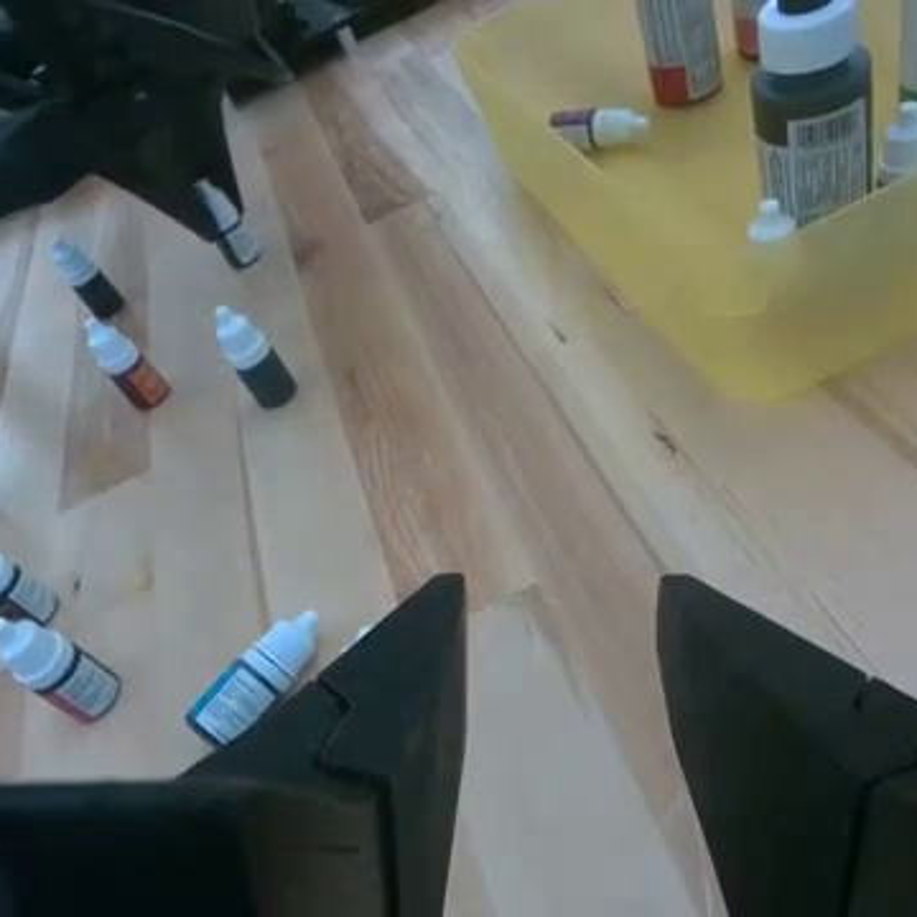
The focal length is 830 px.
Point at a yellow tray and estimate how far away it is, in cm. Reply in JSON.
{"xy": [783, 309], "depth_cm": 23.9}
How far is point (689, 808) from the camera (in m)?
0.197
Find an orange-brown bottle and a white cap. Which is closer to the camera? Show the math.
Orange-brown bottle: at (120, 360), depth ≈ 37.5 cm
White cap: at (908, 138), depth ≈ 27.1 cm
Compare the depths: 27.1 < 37.5
Answer: white cap
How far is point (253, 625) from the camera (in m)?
0.281
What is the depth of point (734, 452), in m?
0.263
